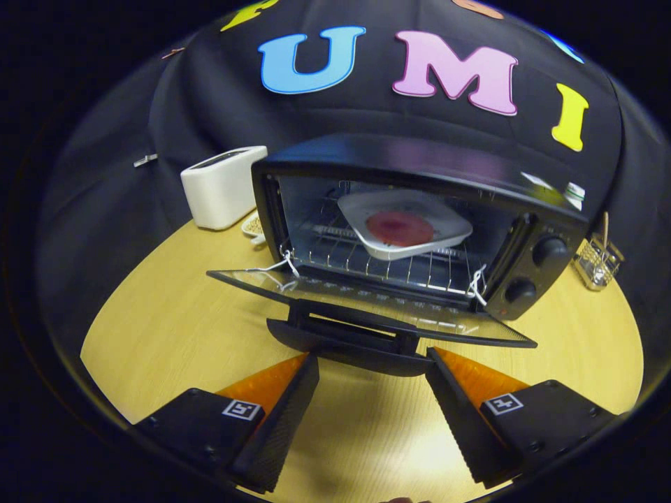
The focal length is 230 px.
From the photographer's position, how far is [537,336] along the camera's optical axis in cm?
20.0

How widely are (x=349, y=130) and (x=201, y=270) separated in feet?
1.789

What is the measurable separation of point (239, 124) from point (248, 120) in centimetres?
3.5

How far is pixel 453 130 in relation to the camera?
492mm

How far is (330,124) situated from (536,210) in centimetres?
59.6

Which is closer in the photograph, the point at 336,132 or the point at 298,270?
the point at 298,270

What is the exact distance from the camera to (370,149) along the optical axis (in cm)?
23.2

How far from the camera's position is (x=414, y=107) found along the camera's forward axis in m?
0.477

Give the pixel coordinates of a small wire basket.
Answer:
[599, 262]

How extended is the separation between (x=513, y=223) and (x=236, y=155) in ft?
1.626

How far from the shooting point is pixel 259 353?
22.3 centimetres

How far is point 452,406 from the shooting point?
73 mm

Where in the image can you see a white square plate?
(405,221)

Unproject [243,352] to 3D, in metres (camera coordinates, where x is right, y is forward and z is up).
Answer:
(-0.110, 0.224, -0.129)

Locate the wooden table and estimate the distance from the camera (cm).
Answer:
(184, 329), 25.1 cm

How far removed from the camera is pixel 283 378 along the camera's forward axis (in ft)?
0.348

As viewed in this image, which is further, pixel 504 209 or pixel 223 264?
pixel 223 264

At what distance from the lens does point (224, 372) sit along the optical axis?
0.201 metres

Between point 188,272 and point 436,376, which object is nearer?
point 436,376

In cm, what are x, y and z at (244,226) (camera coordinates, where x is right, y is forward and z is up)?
(-18.3, 43.3, 5.7)

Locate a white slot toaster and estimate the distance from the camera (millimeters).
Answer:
(221, 185), 394 millimeters
